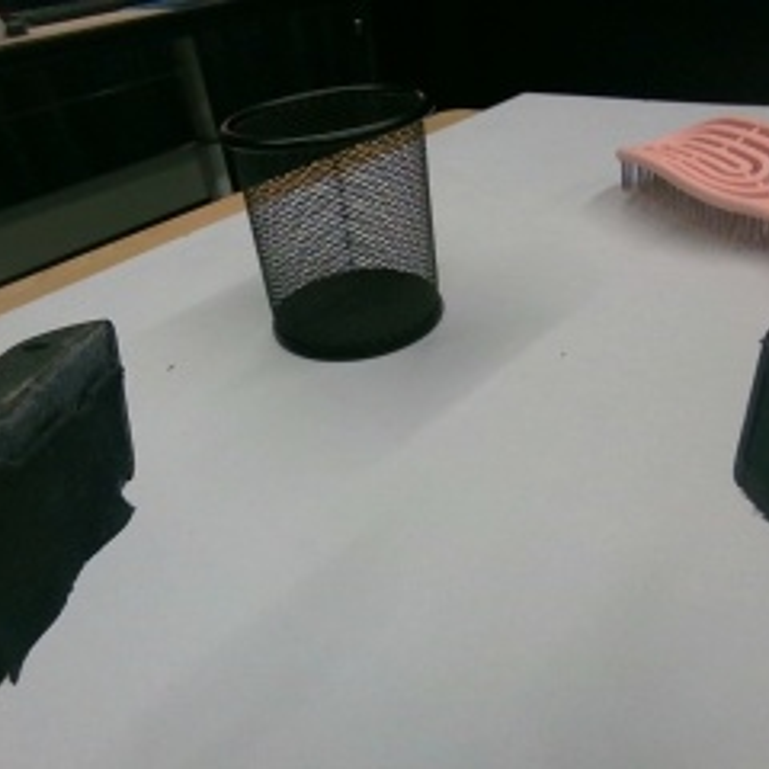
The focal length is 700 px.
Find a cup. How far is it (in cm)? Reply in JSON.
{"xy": [341, 219], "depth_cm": 27.7}
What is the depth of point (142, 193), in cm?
182.6
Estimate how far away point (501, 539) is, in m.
0.21
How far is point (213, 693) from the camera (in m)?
0.18
